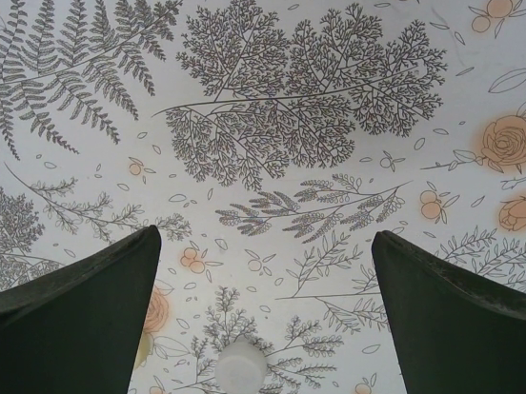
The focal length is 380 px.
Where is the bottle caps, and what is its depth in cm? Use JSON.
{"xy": [241, 368], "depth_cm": 23.1}
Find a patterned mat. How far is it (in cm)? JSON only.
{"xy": [278, 104], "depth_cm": 20.9}
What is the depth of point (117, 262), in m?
0.108
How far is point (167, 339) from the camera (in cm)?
25.0
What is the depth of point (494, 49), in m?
0.187
